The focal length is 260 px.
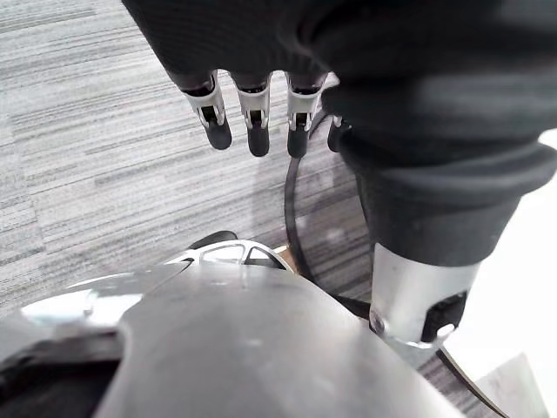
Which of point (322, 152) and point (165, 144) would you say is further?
point (322, 152)

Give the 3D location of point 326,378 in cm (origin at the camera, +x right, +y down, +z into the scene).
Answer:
(1.3, 5.2, 8.5)

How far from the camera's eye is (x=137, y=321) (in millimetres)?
133

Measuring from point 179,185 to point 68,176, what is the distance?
208 millimetres

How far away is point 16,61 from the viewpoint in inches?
21.36

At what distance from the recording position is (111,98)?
56.4 centimetres

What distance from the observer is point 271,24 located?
65 millimetres

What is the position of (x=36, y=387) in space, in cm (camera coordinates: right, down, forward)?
(-12.1, 8.2, 12.5)

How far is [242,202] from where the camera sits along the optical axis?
59.5 cm

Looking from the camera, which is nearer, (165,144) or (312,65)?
(312,65)

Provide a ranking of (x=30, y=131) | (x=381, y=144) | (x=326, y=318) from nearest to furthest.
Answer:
(x=381, y=144), (x=326, y=318), (x=30, y=131)

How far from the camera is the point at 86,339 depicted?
137mm

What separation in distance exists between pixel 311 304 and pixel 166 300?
8.3cm

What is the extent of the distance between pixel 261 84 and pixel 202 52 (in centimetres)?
5.8

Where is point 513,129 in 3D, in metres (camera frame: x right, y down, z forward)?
(0.042, -0.016, 0.049)

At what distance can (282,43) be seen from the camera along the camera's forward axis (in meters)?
0.072

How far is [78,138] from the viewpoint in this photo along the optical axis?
53.7 centimetres

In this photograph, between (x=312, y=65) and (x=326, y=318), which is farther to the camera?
(x=326, y=318)

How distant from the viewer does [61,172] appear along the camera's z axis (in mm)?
522

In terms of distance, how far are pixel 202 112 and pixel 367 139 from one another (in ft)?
0.378

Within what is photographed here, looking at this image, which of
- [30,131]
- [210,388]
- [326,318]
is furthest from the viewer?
[30,131]

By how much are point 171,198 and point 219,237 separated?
0.131 metres

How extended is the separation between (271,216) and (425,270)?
21.12 inches
